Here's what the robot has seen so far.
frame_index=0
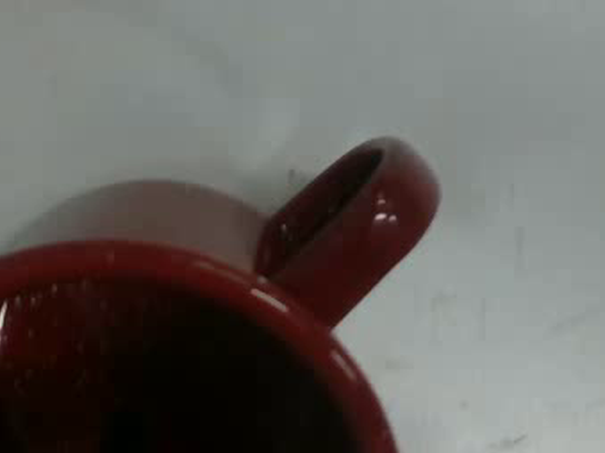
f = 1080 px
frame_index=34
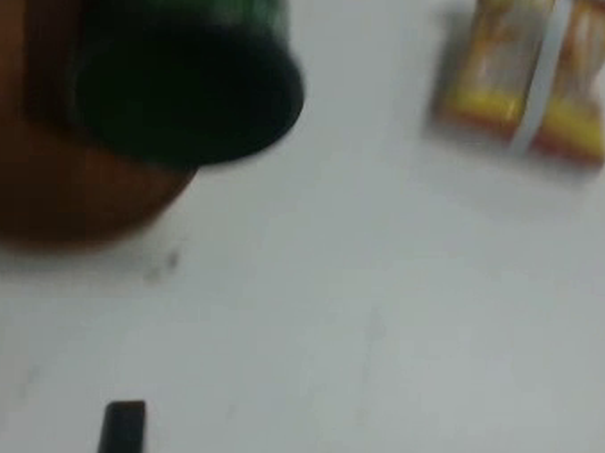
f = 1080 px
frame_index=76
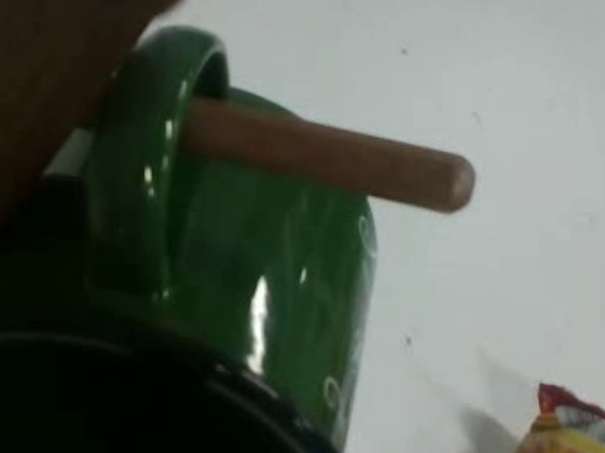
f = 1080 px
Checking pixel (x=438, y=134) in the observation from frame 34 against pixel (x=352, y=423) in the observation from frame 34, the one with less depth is pixel (x=352, y=423) in the observation from frame 34.
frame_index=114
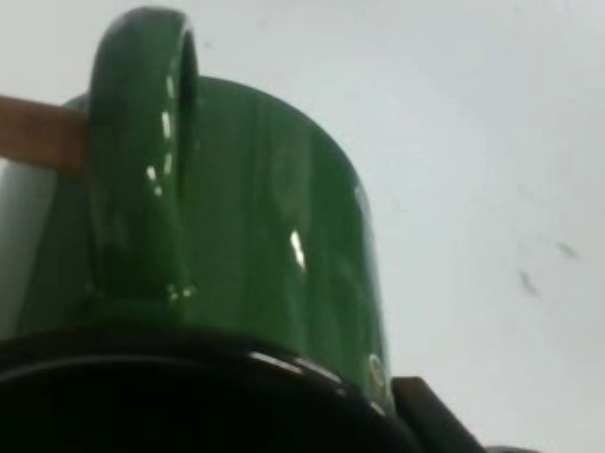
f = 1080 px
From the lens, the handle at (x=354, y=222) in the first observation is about 195 mm away.
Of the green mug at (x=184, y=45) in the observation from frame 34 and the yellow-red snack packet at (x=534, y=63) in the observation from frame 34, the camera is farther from the yellow-red snack packet.
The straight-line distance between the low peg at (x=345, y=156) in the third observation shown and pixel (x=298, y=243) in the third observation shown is 34 mm.
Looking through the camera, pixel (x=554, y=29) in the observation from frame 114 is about 612 mm away.
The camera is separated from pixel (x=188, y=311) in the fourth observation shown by 131 mm.
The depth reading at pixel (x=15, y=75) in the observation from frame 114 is 375 mm.
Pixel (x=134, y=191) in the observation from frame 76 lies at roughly 160 mm from the camera.
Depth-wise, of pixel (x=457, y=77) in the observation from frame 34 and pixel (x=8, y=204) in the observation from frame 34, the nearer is pixel (x=8, y=204) in the observation from frame 34.
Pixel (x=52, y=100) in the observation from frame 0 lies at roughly 250 mm from the camera.
